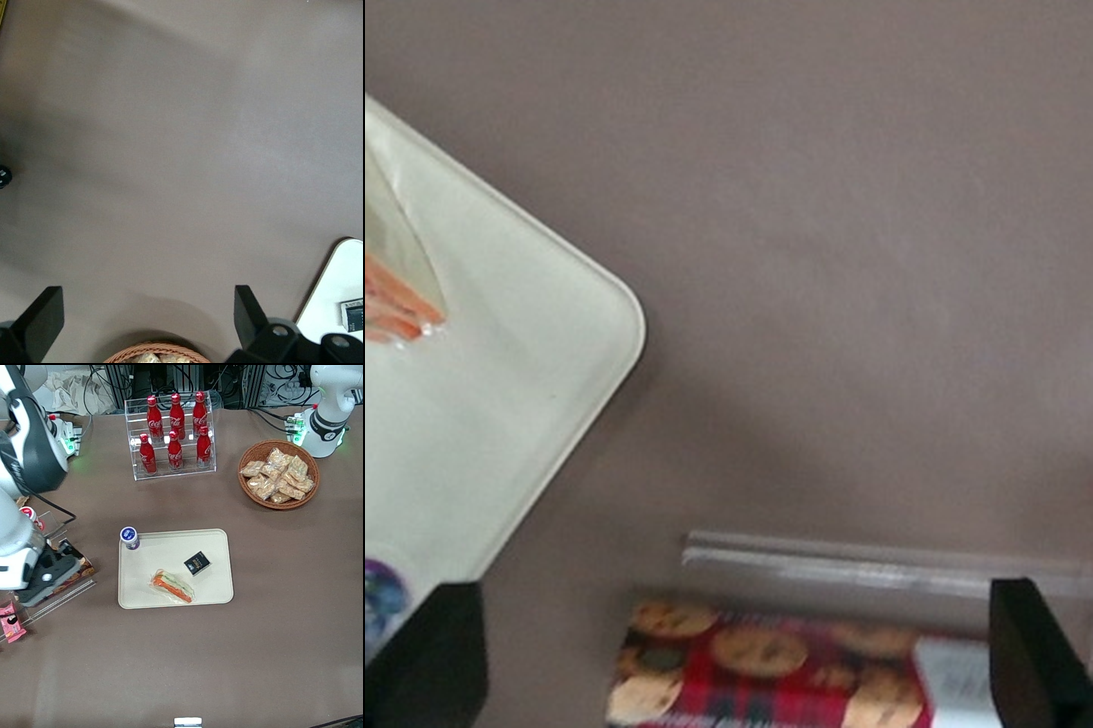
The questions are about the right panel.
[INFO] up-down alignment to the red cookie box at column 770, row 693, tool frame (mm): down: 156
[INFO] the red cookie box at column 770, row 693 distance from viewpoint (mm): 388
